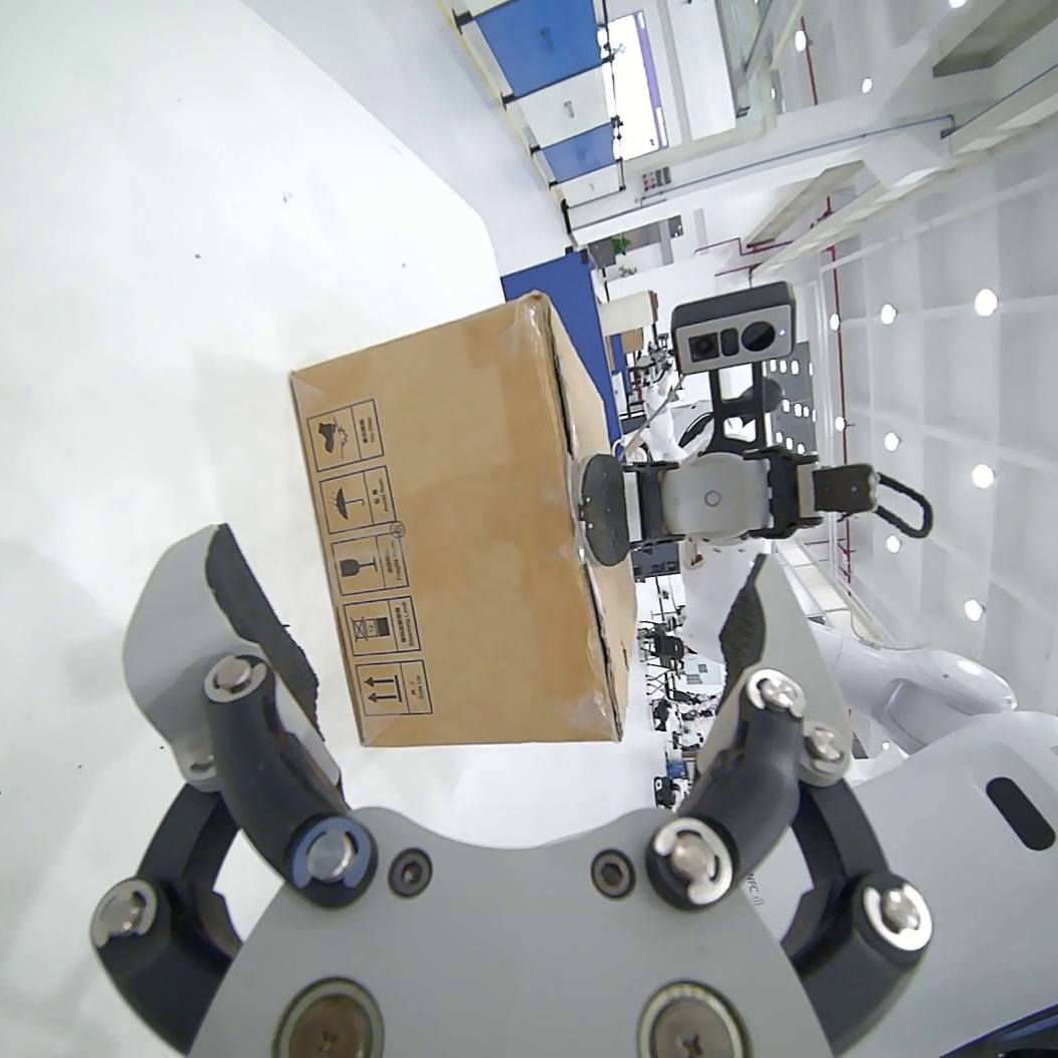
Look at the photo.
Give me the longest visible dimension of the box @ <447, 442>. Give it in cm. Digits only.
23.3
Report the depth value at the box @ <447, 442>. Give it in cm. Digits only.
26.2
